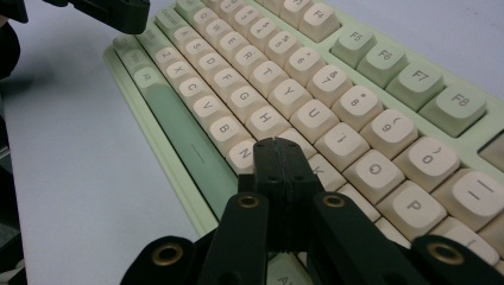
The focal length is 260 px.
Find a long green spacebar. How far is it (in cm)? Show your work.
Position in the image: (212, 175)
Endpoints: (180, 156), (208, 138)
Apparent span = √((208 - 180)² + (156 - 138)²) = 33 px
Real span ≈ 1.7 cm
Depth = focal length × real span / apparent span = 260 × 1.7 / 33 = 13.4 cm
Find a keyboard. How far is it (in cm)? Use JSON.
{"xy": [241, 71], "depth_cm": 15.5}
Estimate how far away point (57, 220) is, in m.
0.157
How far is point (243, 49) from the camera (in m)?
0.158
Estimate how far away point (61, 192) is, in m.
0.166
